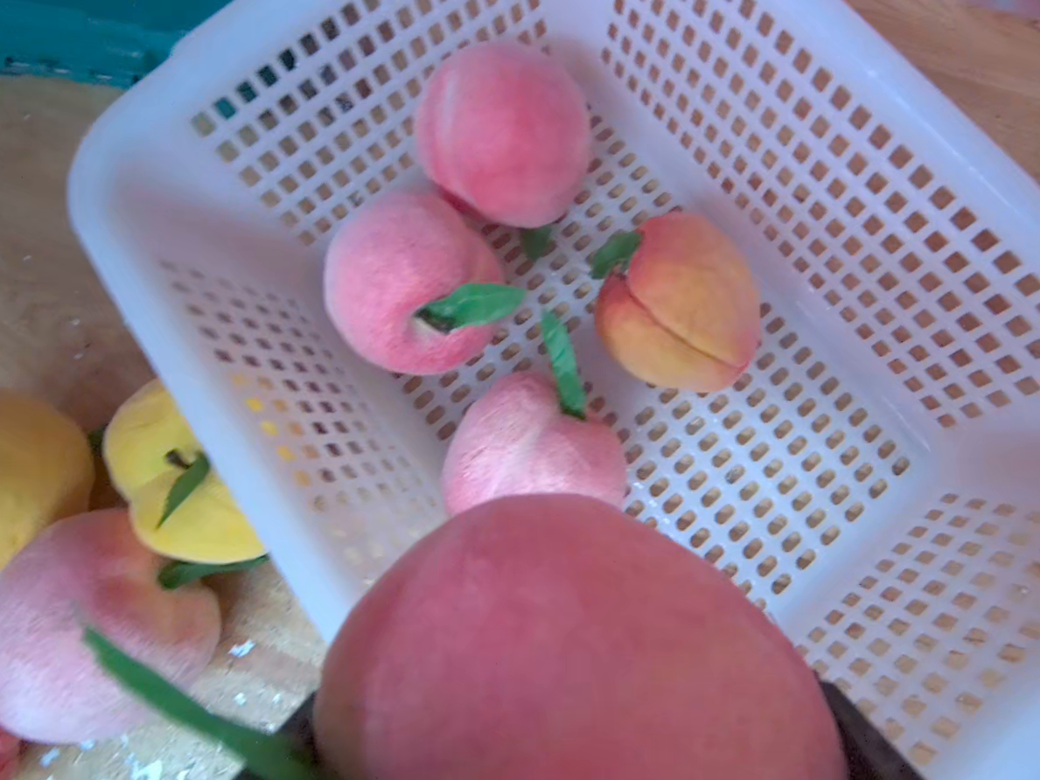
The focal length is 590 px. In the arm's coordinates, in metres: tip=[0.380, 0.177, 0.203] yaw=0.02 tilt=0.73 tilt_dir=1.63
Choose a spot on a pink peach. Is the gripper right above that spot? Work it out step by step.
Pink peach: pixel (568, 687)
Spot straight below the gripper: (578, 719)
Error right in the image ~ -0.001 m
Error up in the image ~ 0.009 m
Image right, in the arm's axes = (cos(yaw), sin(yaw)) = (cos(0.02), sin(0.02)) = (1.000, 0.020)
Image up, in the arm's axes = (-sin(yaw), cos(yaw)) = (-0.020, 1.000)
Move = error right * image right + error up * image up = -0.001 * (1.000, 0.020) + 0.009 * (-0.020, 1.000) = (-0.001, 0.009) m
New position = tip + move = (0.380, 0.177) + (-0.001, 0.009) = (0.379, 0.186) m
Distance to move = sqrt((-0.001)**2 + 0.009**2) = 0.009 m
Lined up (within 0.02 m)? 0.009 < 0.02, so yes
